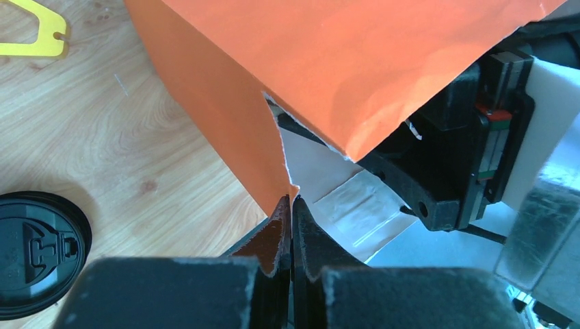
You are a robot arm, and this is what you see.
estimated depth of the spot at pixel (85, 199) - 287 millimeters
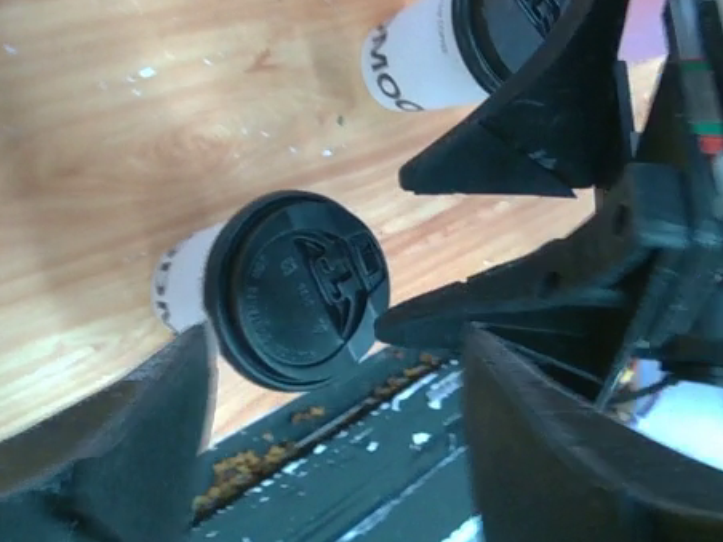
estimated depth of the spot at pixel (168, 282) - 357 millimeters
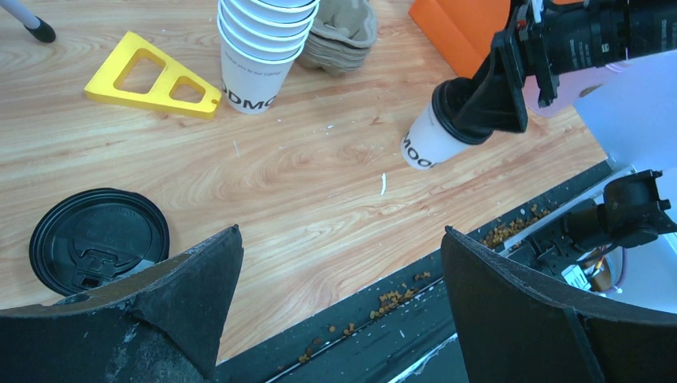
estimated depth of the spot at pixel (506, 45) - 287 millimeters
